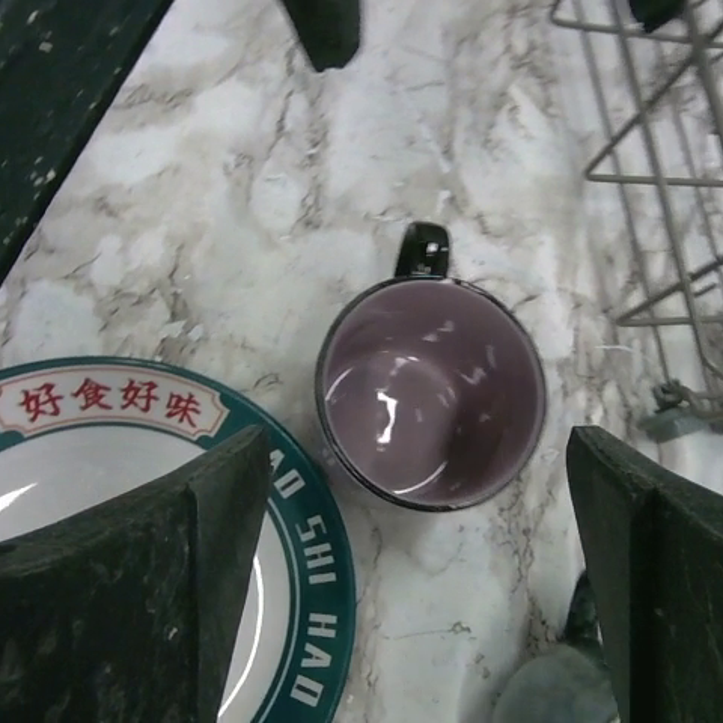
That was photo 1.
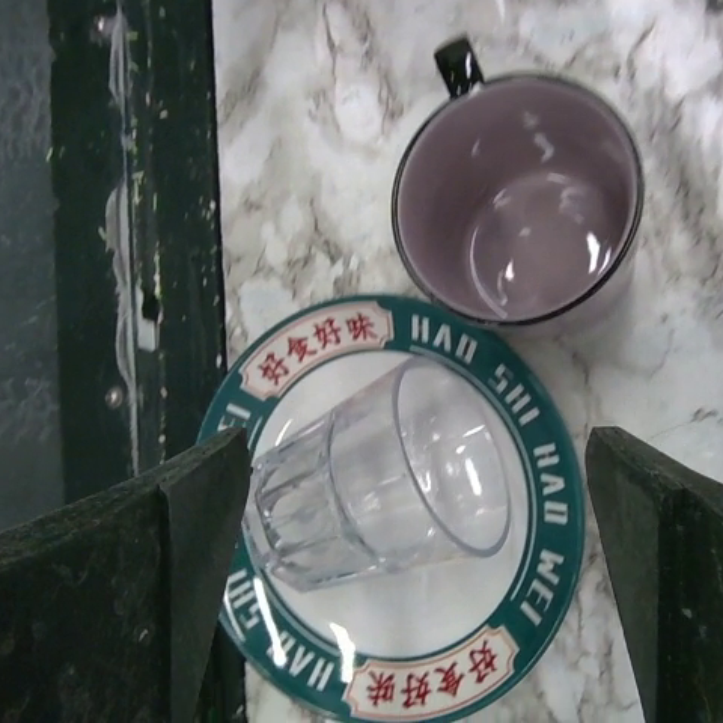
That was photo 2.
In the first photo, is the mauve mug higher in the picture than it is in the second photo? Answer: no
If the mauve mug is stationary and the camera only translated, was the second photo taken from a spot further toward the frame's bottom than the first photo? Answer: yes
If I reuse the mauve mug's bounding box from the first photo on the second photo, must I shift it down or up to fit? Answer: up
